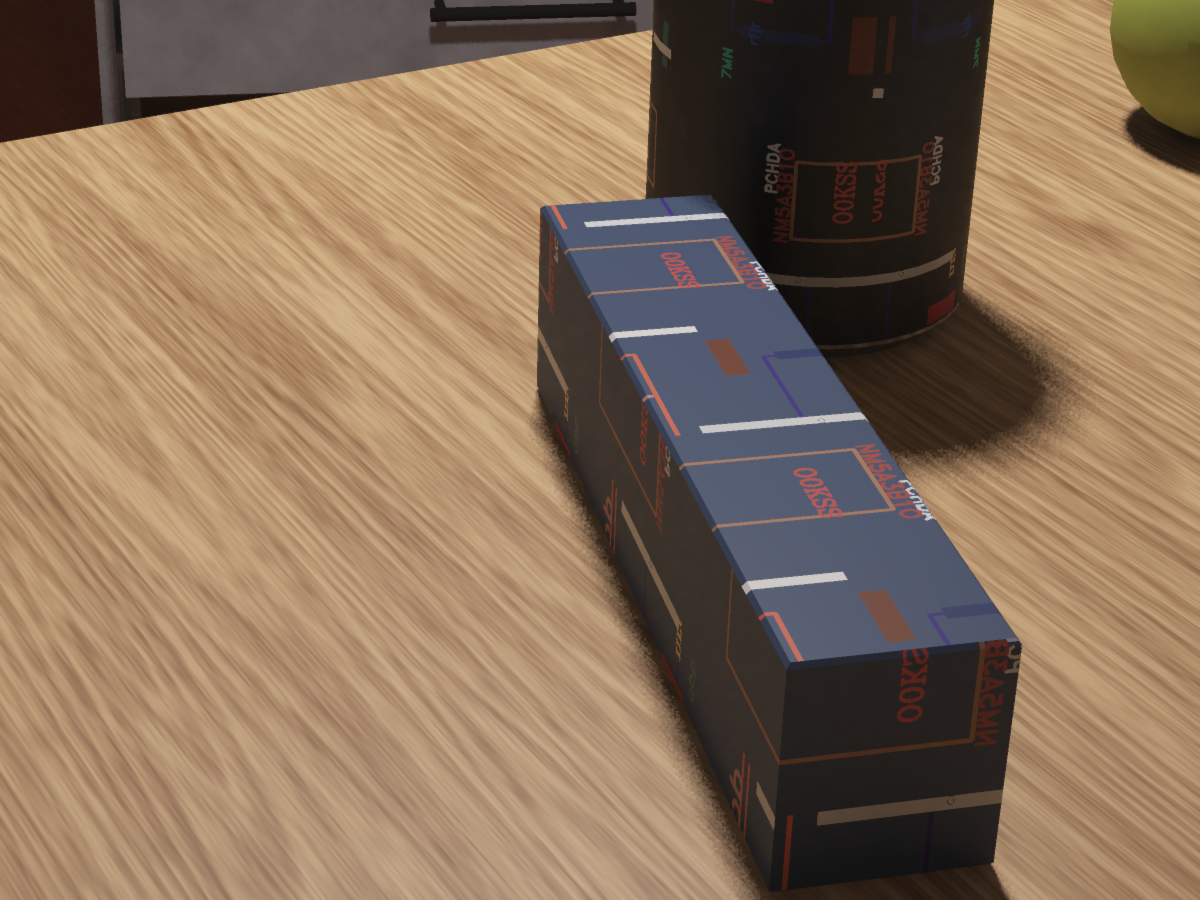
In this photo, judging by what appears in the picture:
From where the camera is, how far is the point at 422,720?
0.426 m

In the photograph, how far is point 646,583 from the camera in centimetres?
45.1

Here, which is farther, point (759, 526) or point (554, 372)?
point (554, 372)

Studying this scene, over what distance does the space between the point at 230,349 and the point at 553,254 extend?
85mm

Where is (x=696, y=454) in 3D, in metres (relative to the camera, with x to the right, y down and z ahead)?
(0.016, 0.001, 0.423)

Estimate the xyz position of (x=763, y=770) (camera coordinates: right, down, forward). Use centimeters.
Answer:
(2.5, 4.9, 38.5)

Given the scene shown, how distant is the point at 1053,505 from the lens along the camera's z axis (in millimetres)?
498

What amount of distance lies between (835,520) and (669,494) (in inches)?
1.39

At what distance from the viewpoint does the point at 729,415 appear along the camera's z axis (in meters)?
0.436

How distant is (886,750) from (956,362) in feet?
0.618

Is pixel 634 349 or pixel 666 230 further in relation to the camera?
pixel 666 230

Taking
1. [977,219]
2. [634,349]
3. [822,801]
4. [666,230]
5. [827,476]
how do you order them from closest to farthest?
[822,801]
[827,476]
[634,349]
[666,230]
[977,219]

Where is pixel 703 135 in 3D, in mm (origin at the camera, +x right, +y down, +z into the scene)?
(22, -67, 534)

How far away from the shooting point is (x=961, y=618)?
14.96 inches

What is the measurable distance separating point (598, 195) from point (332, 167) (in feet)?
0.228

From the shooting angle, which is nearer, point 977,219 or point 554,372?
point 554,372

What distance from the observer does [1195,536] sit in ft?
1.603

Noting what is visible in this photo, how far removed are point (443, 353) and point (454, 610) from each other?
0.345 feet

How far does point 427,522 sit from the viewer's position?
1.590ft

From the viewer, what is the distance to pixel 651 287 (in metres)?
0.481

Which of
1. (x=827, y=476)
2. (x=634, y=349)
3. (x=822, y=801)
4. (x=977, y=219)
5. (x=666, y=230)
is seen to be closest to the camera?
(x=822, y=801)

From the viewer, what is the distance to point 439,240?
602 mm

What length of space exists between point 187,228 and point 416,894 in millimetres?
260
